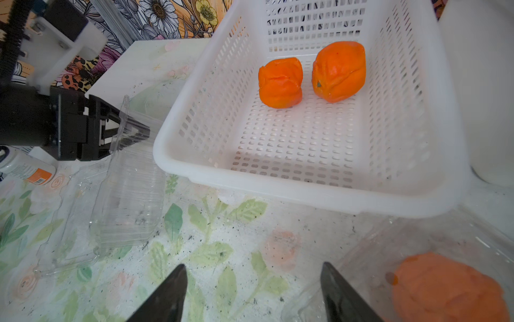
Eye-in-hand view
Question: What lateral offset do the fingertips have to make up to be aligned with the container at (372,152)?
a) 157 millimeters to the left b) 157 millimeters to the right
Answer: b)

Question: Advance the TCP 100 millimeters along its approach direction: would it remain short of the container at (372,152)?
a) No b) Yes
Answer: b)

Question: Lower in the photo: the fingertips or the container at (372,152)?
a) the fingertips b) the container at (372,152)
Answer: a)

